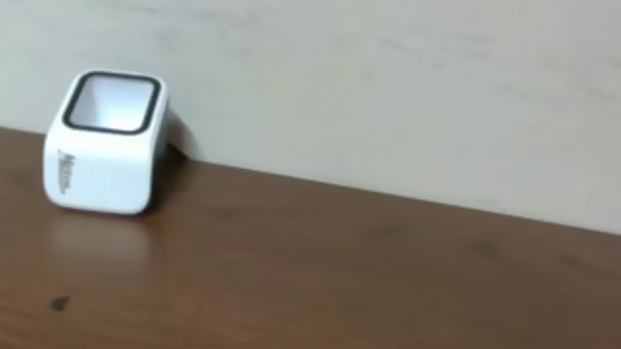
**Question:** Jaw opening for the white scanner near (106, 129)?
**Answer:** Looks like 0.088 metres.

